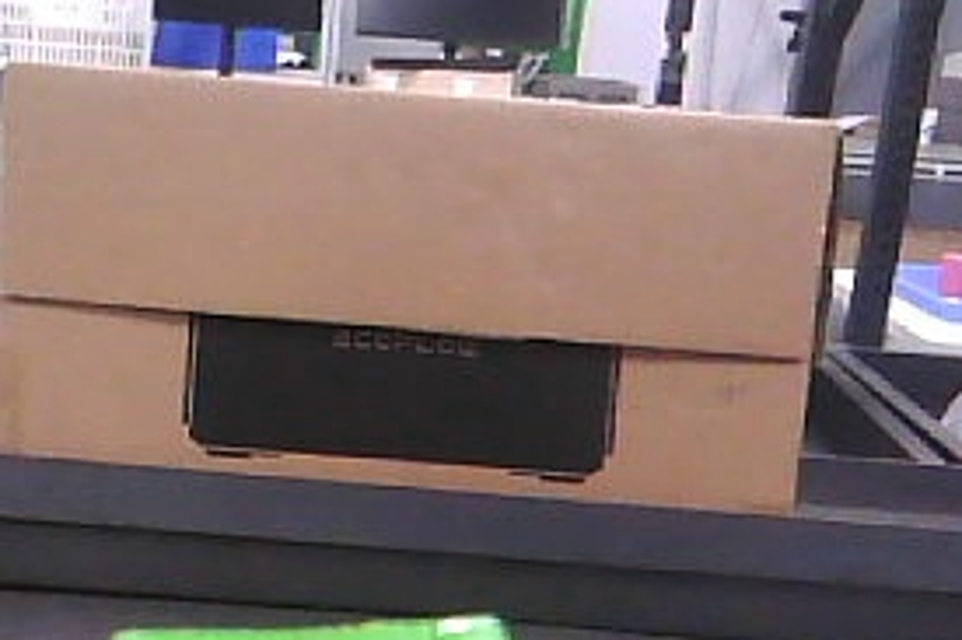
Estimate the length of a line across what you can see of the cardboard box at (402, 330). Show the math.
Real span ≈ 21.0 cm
Endpoints: (391, 480), (420, 96)
Span in pixels = sqrt((420 - 391)^2 + (480 - 96)^2) = 385 px
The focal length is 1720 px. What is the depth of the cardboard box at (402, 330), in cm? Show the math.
Depth = focal length * real span / span in pixels = 1720 * 21.0 / 385 = 93.8 cm
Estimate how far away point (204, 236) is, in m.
0.940
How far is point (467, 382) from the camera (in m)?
0.959
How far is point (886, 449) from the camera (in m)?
1.541
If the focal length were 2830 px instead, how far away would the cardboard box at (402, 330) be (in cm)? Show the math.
Depth = focal length * real span / span in pixels = 2830 * 21.0 / 385 = 154.4 cm
